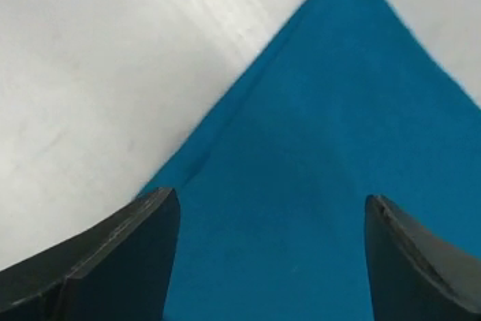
Query: If the gripper moves 1.9 inches in the direction it points, is it still short of the teal fabric seen at (342, 114), or not?
Result: Yes
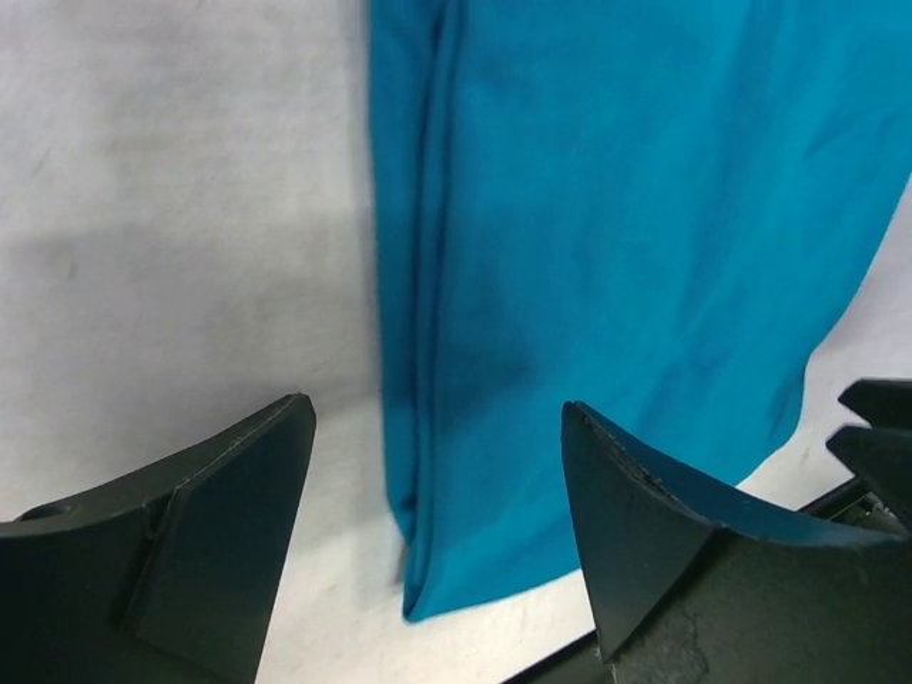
Query: If the gripper moves 5 inches in the direction it points, is it still short of the teal fabric seen at (637, 198), or not?
Result: No
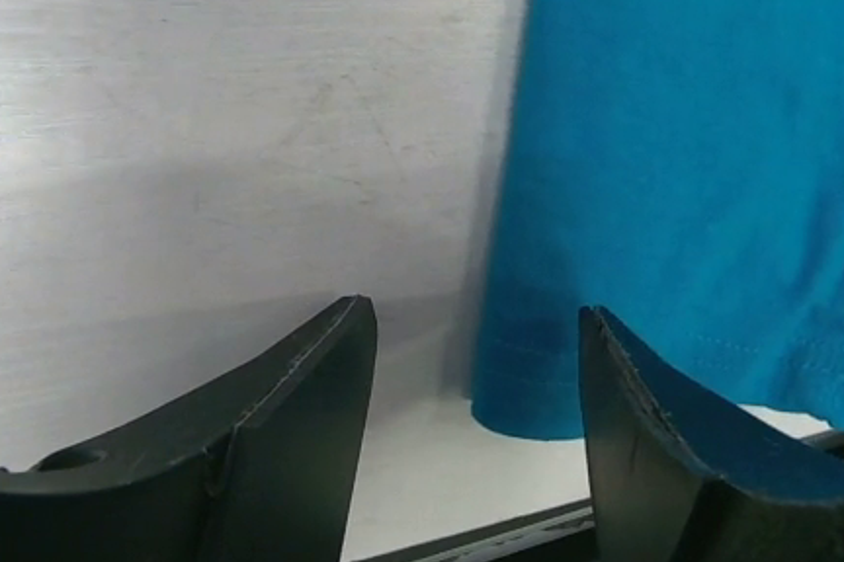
Query: If the gripper moves 2.6 inches in the direction it points, is it still short of the teal fabric seen at (821, 125), or not?
Result: No
